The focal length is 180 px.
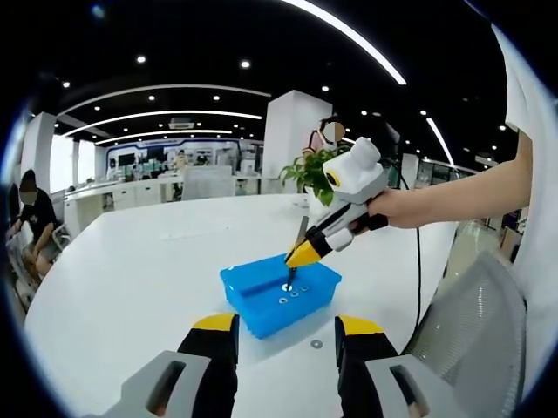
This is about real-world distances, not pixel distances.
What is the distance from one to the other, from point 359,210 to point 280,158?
3.070m

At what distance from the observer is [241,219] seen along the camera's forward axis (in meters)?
0.721

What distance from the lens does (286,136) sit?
9.376 ft

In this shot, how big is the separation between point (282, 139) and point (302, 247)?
3127 millimetres

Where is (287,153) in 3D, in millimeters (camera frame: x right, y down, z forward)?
(-7, -1199, 2883)

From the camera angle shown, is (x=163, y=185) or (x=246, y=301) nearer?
(x=246, y=301)

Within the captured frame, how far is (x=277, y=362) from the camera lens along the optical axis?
0.183m

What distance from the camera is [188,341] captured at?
6.5 cm

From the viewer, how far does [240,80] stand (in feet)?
8.320

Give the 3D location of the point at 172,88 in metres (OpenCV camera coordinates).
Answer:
(-2.324, -2.774, 2.353)

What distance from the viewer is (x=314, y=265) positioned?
0.340 m

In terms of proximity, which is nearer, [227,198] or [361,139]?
[361,139]

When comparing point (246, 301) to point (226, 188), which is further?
point (226, 188)

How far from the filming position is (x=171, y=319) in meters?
0.218

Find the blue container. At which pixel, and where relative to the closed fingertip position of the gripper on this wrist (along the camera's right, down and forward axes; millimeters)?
[265,320], offset (-31, 57, 88)

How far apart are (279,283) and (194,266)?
0.196m

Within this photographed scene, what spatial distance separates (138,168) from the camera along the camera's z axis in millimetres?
3525

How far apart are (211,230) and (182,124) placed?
200.84 inches
